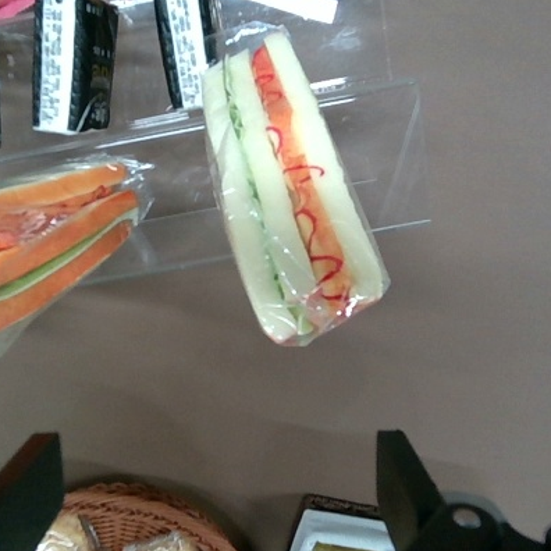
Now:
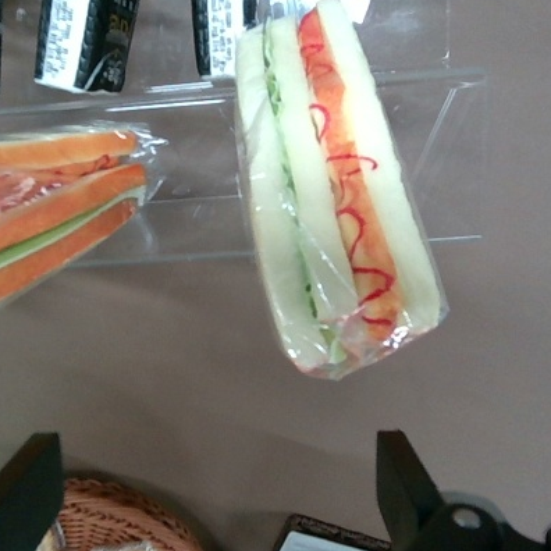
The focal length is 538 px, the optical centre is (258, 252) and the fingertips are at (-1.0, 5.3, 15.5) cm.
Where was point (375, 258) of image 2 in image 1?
[326, 247]
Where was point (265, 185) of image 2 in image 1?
[234, 198]
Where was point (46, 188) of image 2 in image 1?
[56, 219]
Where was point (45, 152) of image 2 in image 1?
[51, 189]
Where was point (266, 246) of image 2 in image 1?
[240, 248]
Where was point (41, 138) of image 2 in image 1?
[46, 178]
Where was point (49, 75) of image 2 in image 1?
[45, 123]
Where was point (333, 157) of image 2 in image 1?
[288, 169]
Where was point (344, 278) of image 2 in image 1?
[303, 266]
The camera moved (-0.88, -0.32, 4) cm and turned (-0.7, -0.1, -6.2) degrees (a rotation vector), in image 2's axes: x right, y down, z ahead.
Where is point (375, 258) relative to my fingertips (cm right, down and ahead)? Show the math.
Match in image 1: (326, 247)
Lens distortion: small
Corrected for the turn = (326, 247) rotated by (0.7, 0.1, 6.2) degrees = (327, 248)
Disparity in x = 327 - 375 = -48 px
Pixels from centre = 327 - 258 = 69 px
Depth = (focal length · move right - pixels from centre · move ahead) / disparity = (538 · (-0.88) - 69 · 4) / (-48) = (-473.44 - 276) / (-48) = -749.44 / (-48) = 15.6 cm
Right of the camera = (x - centre x) · depth / focal length = (375 - 258) · 15.6 / 538 = 3.4 cm
Down from the camera = (y - centre y) · depth / focal length = (258 - 252) · 15.6 / 538 = 0.2 cm
From the fingertips = (right, down, depth) - fingertips = (3.4, 0.2, 15.6) - (-1.0, 5.3, 15.5) = (4.4, -5.1, 0.1) cm
Would closing now pinch that exact spot? no
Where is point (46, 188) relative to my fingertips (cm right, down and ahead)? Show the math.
Match in image 1: (56, 219)
Lens distortion: small
Corrected for the turn = (56, 219) rotated by (0.7, 0.1, 6.2) degrees = (62, 191)
Disparity in x = 62 - 46 = 16 px
Pixels from centre = 62 - 258 = -196 px
Depth = (focal length · move right - pixels from centre · move ahead) / disparity = (538 · (-0.88) - (-196) · 4) / 16 = (-473.44 - (-784)) / 16 = 310.56 / 16 = 19.4 cm
Right of the camera = (x - centre x) · depth / focal length = (46 - 258) · 19.4 / 538 = -7.6 cm
Down from the camera = (y - centre y) · depth / focal length = (188 - 252) · 19.4 / 538 = -2.3 cm
From the fingertips = (right, down, depth) - fingertips = (-7.6, -2.3, 19.4) - (-1.0, 5.3, 15.5) = (-6.6, -7.6, 3.9) cm
Would closing now pinch that exact spot? no
